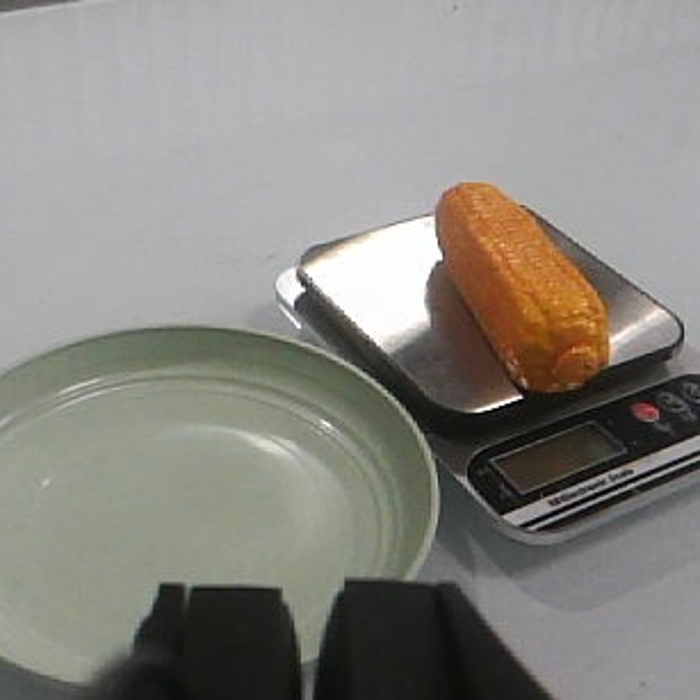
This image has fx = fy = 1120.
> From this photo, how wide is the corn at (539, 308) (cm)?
I'd put it at 4.4 cm.
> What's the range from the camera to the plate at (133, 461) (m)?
The camera is 0.458 m from the plate at (133, 461).
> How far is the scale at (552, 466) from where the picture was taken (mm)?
It's 441 mm away.
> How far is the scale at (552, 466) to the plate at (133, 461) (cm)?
It comes to 16.9 cm.
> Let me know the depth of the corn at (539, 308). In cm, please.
Looks like 43.5 cm.
